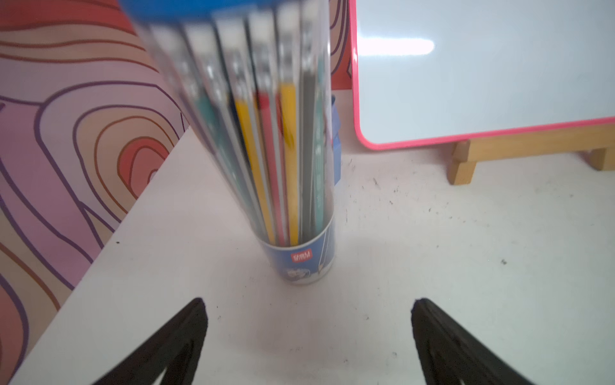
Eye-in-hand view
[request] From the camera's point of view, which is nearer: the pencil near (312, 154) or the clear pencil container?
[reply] The clear pencil container.
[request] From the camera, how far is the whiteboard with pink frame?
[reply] Around 19.5 centimeters.
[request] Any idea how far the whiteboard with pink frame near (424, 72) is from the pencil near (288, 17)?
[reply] Around 18.3 centimeters.
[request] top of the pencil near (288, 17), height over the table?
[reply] Around 18.4 centimeters.
